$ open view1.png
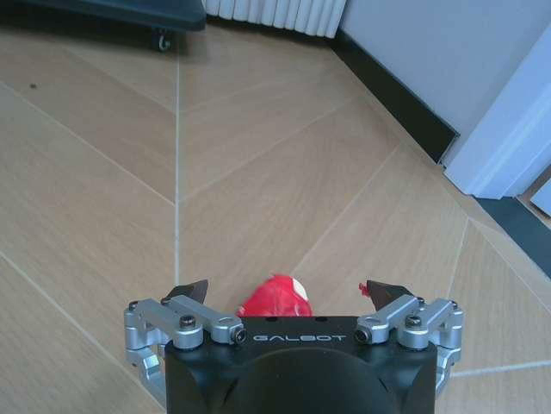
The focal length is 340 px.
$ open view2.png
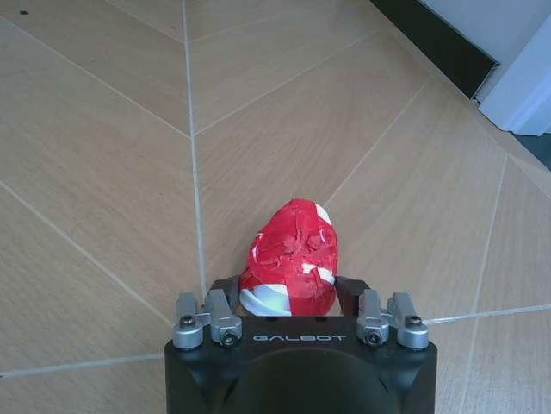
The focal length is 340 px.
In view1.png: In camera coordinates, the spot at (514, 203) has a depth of 54.4 centimeters.
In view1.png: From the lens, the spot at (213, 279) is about 30.0 centimeters away.
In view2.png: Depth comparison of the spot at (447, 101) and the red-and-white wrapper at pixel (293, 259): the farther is the spot at (447, 101).
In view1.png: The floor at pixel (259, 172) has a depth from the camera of 43.5 centimeters.
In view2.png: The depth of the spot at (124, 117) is 31.9 centimeters.
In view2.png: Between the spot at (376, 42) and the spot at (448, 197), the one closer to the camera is the spot at (448, 197).
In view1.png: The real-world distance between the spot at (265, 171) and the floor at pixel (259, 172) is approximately 1.1 centimeters.
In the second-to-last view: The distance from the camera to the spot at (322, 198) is 42.7 centimeters.
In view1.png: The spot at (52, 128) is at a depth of 39.7 centimeters.
